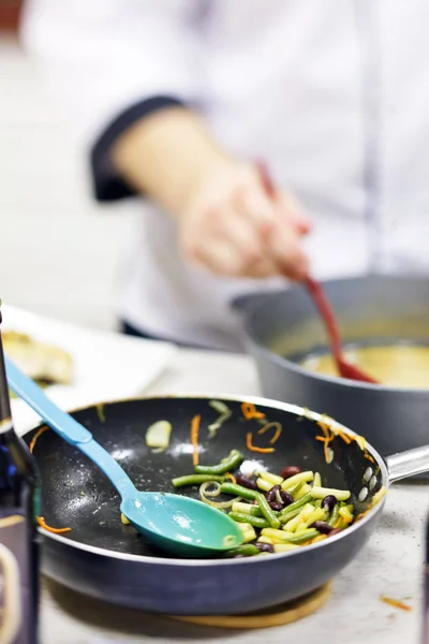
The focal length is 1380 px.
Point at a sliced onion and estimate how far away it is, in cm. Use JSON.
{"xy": [213, 494], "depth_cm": 104.2}
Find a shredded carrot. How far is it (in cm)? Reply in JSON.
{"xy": [195, 439], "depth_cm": 111.2}
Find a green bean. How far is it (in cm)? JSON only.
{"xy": [195, 480], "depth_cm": 105.6}
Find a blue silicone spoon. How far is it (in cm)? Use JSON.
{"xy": [136, 505], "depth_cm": 97.9}
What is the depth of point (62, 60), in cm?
163.6
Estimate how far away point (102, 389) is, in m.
1.338
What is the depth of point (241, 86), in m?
1.584
